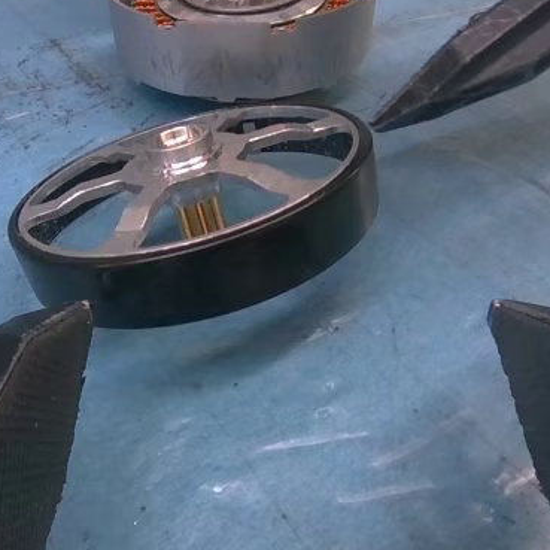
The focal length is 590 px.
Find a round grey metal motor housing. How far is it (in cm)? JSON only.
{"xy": [218, 52], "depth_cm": 18.1}
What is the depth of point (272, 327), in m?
0.133
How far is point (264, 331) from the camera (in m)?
0.132
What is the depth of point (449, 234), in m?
0.152
